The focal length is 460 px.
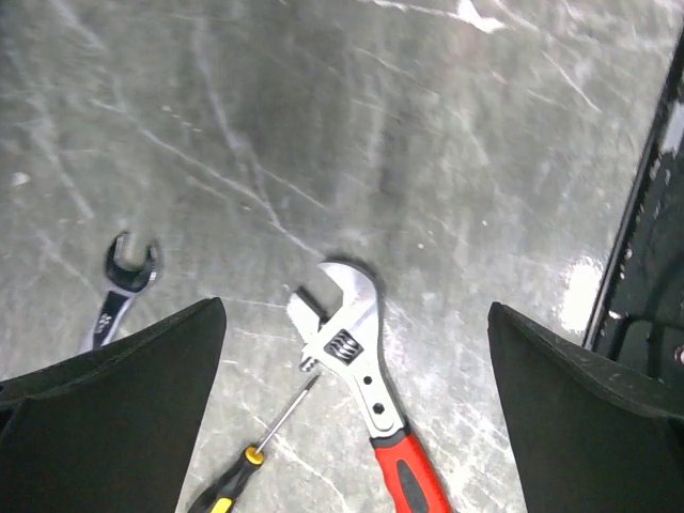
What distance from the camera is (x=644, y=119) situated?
0.888 feet

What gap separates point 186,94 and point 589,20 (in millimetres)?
275

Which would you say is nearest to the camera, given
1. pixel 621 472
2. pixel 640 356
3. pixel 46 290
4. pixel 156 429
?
pixel 621 472

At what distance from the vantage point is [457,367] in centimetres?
30.7

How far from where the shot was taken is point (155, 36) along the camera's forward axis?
0.343 metres

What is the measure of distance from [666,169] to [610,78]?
0.216 feet

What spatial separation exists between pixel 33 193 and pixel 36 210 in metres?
0.013

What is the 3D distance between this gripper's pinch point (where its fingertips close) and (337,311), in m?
0.176

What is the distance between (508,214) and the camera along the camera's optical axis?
0.294 metres

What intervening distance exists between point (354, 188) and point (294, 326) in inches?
4.19

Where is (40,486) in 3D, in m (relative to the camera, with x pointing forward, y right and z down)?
(0.071, -0.045, 0.035)

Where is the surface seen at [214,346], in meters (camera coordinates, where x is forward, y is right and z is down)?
(0.144, -0.039, 0.028)

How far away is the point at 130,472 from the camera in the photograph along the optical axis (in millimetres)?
97

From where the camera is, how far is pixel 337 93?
1.033ft

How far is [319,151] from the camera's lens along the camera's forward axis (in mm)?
320

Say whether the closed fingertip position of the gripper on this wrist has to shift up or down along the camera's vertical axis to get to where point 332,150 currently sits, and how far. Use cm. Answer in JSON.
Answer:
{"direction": "up", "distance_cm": 9.1}

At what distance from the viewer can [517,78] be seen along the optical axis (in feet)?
0.941

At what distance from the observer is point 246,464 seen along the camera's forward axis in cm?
32.9

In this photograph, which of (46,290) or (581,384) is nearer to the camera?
(581,384)

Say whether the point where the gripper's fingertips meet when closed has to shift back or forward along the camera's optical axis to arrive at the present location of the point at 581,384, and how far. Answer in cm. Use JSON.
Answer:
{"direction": "back", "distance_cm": 6.8}

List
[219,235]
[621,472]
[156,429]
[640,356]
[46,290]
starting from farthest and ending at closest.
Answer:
[46,290], [219,235], [640,356], [156,429], [621,472]

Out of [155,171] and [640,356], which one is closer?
[640,356]

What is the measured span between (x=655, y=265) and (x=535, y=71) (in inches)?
5.65

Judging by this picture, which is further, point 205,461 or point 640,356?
point 205,461

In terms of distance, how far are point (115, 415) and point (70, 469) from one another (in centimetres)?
1.4

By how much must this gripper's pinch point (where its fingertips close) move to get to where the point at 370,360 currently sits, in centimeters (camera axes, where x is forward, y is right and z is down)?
(16.1, 1.5, 5.2)

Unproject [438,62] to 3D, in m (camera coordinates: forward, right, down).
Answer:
(0.298, 0.064, -0.127)
